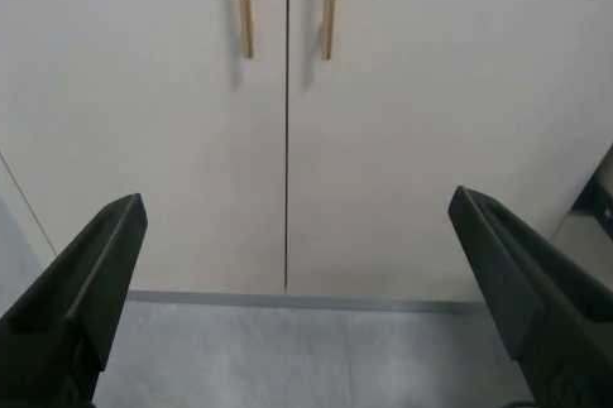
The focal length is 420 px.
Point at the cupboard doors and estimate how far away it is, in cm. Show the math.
Location: (436, 130)
Edges: (290, 146), (609, 146)
Apparent span = 609 − 290 = 319 px
True span ≈ 41.6 cm
Depth = focal length × true span / apparent span = 420 × 41.6 / 319 = 54.8 cm
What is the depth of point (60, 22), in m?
0.460
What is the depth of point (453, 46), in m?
0.458
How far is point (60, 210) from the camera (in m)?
0.665
